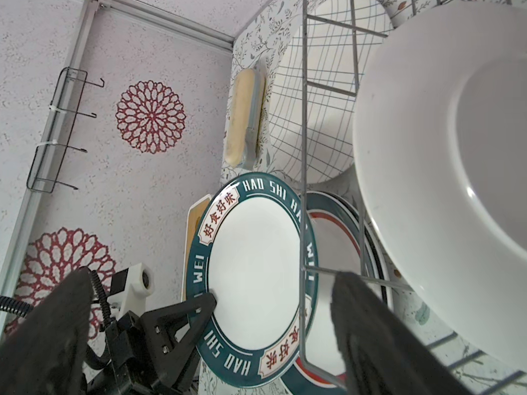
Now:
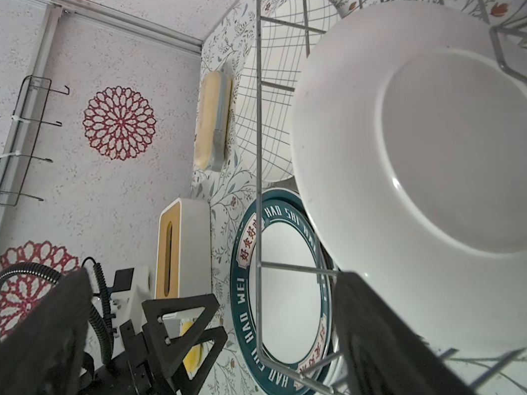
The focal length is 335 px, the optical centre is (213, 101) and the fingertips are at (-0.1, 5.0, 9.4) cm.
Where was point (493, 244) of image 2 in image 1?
out of view
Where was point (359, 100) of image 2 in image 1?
[431, 105]
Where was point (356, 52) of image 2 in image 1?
[428, 55]
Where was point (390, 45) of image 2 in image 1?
[465, 49]
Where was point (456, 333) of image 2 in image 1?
out of view
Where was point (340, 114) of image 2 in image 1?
[410, 119]
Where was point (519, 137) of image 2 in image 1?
out of view
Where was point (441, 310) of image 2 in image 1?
[512, 332]
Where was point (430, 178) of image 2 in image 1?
[507, 189]
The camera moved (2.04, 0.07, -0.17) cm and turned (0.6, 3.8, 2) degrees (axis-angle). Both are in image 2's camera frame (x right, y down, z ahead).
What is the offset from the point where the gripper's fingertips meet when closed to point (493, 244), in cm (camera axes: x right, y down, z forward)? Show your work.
In image 1: out of view, so can't triangulate
Depth by eye ≈ 15.2 cm
Right of the camera ≈ 12.8 cm
Down from the camera ≈ 6.1 cm
Offset = (right, down, depth) - fingertips = (12.8, 6.1, 15.2) - (-0.1, 5.0, 9.4) = (12.9, 1.1, 5.8) cm
Would closing now pinch that exact spot? no
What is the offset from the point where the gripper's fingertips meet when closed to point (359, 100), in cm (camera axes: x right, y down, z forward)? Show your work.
In image 1: (431, 105)
Lens distortion: small
Without the rotation = (431, 105) rotated by (-0.6, -3.8, -2) degrees = (401, 101)
Shift in x = 401 - 359 = 42 px
Pixels from centre = 401 - 213 = 188 px
Depth = (focal length × move right - pixels from centre × move ahead) / shift = (335 × 2.04 - 188 × (-0.17)) / 42 = (683.4 - (-31.96)) / 42 = 715.36 / 42 = 17.0 cm
Right of the camera = (x - centre x) × depth / focal length = (359 - 213) × 17.0 / 335 = 7.4 cm
Down from the camera = (y - centre y) × depth / focal length = (100 - 101) × 17.0 / 335 = -0.1 cm
Offset = (right, down, depth) - fingertips = (7.4, -0.1, 17.0) - (-0.1, 5.0, 9.4) = (7.5, -5.1, 7.6) cm
Would closing now pinch that exact spot? no
